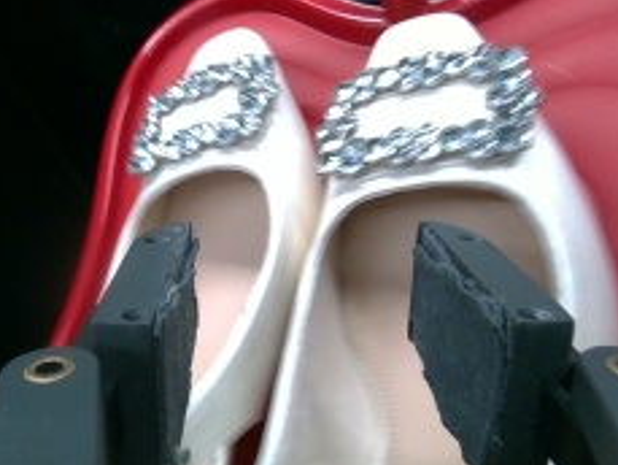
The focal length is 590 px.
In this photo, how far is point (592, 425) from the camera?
0.068 metres

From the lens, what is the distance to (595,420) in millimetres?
67

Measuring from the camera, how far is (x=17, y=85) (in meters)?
1.159

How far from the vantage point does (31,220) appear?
3.983 feet

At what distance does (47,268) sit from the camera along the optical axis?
1256mm

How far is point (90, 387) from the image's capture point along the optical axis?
6.4 centimetres

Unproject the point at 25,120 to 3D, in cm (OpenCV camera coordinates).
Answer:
(-59.4, -23.5, 118.0)

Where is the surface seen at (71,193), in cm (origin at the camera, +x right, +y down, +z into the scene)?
(-53.9, -8.9, 128.7)

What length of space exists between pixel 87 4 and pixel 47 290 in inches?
24.82

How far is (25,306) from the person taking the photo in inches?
48.00

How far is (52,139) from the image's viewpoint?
1.237 meters

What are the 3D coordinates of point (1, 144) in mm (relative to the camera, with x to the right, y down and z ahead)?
(-628, -179, 1144)

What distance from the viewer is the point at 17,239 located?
3.911 ft
